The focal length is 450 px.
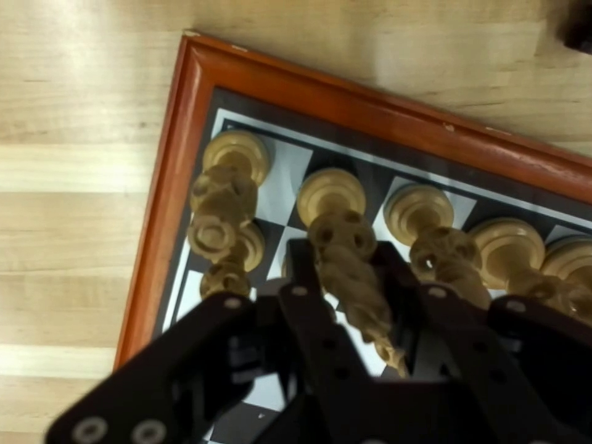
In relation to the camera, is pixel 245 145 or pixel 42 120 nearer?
pixel 245 145

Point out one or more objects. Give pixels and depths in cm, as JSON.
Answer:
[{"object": "chessboard", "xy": [390, 119], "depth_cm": 20.0}]

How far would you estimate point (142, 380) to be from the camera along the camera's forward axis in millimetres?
88

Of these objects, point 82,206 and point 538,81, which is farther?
point 82,206

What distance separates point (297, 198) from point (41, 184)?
137 mm

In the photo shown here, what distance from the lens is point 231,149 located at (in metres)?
0.19

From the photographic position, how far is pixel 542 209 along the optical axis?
212 mm

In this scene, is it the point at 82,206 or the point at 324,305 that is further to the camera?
the point at 82,206

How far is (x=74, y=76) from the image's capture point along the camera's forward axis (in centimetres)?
20.6

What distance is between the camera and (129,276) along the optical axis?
251mm

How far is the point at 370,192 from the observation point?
0.21m

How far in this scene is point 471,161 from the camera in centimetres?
20.7

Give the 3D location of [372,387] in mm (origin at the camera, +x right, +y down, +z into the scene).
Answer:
(14, 31, 85)

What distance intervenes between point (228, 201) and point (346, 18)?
0.353 feet

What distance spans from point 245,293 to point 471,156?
11.6cm

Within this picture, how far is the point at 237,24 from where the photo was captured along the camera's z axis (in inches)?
7.80

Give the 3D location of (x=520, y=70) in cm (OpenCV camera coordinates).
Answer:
(9.8, -6.7, 20.7)

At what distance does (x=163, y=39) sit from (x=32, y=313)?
0.595 ft
